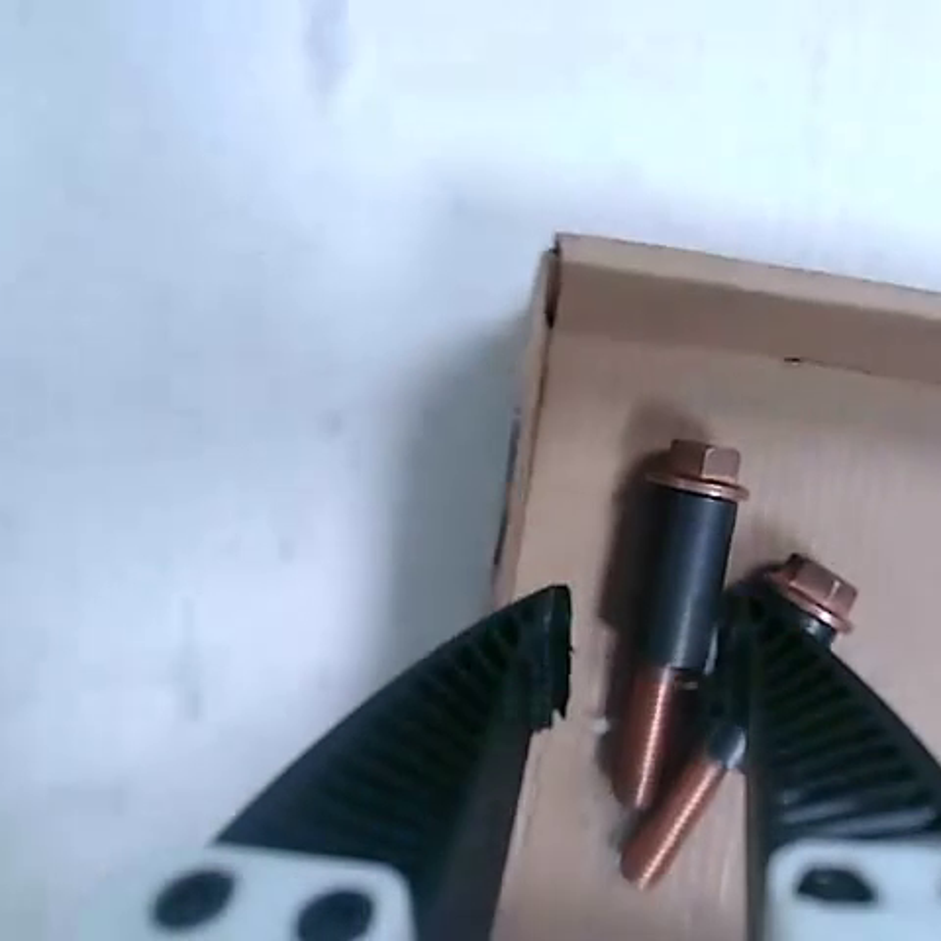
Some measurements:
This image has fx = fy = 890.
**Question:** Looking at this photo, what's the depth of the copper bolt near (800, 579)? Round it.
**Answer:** Roughly 7 inches.

